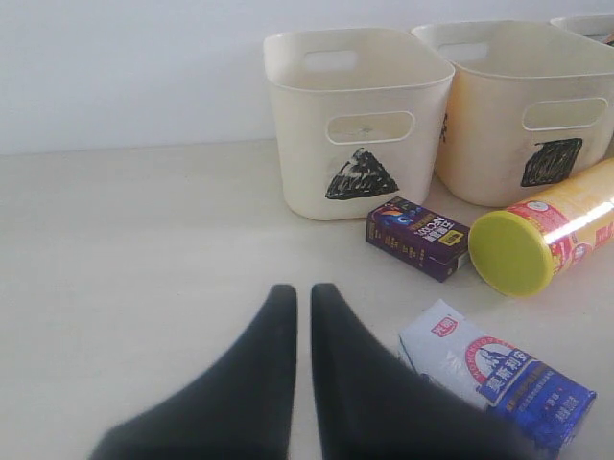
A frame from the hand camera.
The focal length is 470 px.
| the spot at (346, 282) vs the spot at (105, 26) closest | the spot at (346, 282) |
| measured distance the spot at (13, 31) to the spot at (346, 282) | 504mm |
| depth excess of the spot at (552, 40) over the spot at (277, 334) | 484mm |
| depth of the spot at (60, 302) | 392mm |
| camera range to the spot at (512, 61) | 626mm |
